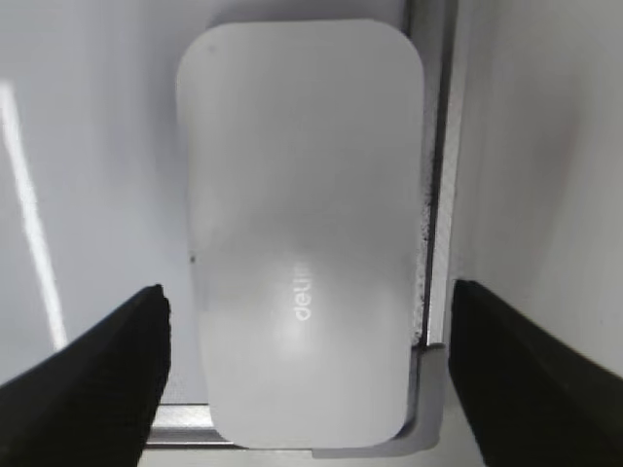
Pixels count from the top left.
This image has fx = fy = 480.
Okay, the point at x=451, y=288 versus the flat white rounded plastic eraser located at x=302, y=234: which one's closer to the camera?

The flat white rounded plastic eraser located at x=302, y=234 is nearer the lens.

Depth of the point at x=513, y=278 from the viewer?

Roughly 6.9 inches.

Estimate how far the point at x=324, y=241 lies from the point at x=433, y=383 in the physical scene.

Approximately 3.1 inches.

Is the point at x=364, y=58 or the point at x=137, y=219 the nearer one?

The point at x=364, y=58, by the look of it.

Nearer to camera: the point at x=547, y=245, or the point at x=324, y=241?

The point at x=324, y=241 is nearer.

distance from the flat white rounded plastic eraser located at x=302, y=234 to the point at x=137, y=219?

About 2.5 inches apart.

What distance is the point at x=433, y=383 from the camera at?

Its depth is about 6.8 inches.

